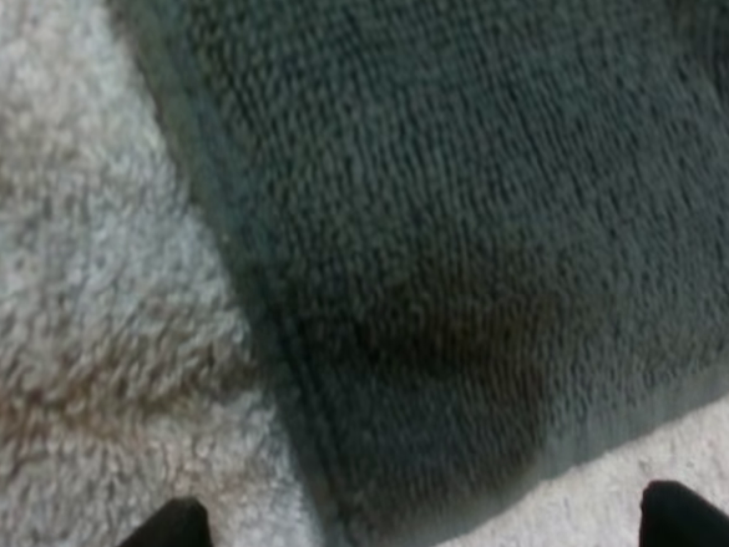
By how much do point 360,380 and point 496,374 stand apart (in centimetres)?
2.5

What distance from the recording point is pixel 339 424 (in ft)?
0.393

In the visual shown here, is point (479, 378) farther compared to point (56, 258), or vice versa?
point (479, 378)

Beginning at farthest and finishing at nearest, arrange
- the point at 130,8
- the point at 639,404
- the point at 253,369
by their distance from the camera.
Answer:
the point at 639,404 > the point at 253,369 > the point at 130,8

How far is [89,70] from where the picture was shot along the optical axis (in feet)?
0.295

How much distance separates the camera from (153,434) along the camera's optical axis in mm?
110

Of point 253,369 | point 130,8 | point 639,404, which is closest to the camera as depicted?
point 130,8

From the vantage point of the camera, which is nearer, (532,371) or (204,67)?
(204,67)

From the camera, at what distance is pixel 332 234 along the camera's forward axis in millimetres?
108

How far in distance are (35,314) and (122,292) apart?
0.011 m

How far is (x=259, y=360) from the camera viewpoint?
0.112m

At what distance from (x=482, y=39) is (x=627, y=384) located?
7.2cm

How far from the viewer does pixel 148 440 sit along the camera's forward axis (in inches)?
4.35

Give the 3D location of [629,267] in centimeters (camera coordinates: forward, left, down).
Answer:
(13.2, -4.7, -0.1)

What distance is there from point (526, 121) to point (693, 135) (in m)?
0.034

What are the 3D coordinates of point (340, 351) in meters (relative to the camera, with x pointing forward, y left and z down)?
(0.115, 0.004, 0.012)

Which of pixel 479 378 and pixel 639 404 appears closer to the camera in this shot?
pixel 479 378

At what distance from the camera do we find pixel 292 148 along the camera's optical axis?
104 mm

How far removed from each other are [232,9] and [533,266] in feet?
0.198

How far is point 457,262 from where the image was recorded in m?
0.117

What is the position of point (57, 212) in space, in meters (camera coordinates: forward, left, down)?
(0.094, 0.037, -0.007)

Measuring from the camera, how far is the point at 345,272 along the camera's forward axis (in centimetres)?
11.0
